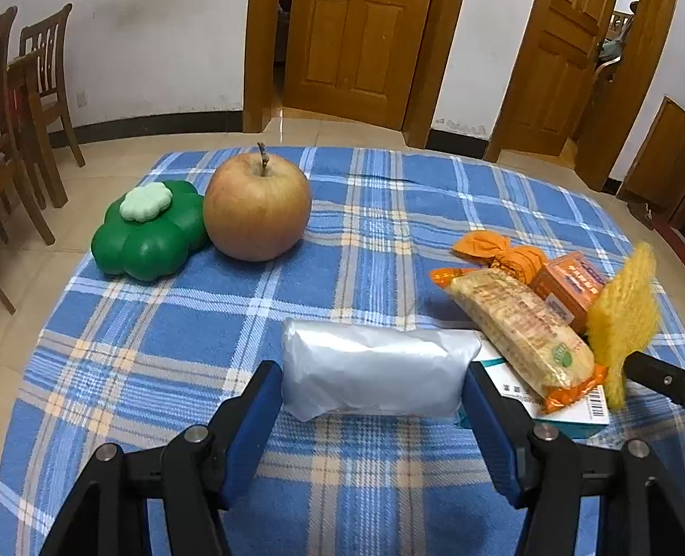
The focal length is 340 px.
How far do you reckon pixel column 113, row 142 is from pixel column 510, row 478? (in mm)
2254mm

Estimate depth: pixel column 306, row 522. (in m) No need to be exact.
0.11m

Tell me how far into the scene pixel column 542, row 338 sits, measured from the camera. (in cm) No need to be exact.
14cm

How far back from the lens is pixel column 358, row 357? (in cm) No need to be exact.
11cm

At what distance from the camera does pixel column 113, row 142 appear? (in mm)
1567mm

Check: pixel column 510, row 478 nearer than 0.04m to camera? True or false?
False

